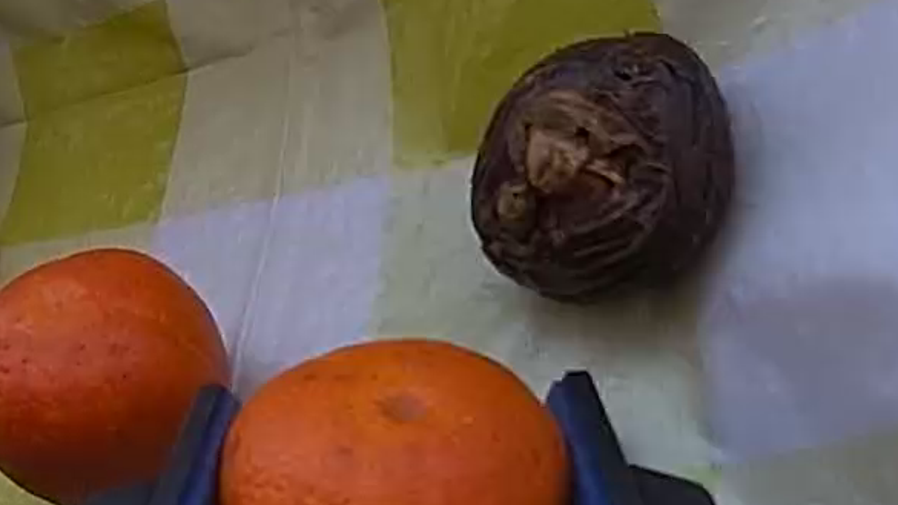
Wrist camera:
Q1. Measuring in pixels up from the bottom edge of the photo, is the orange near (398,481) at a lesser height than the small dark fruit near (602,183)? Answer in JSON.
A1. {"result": "yes"}

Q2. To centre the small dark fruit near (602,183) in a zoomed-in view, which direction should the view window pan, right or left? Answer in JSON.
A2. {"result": "right"}

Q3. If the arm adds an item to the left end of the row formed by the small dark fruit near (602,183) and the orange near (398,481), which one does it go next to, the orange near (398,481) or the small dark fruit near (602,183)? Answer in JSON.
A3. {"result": "the orange"}

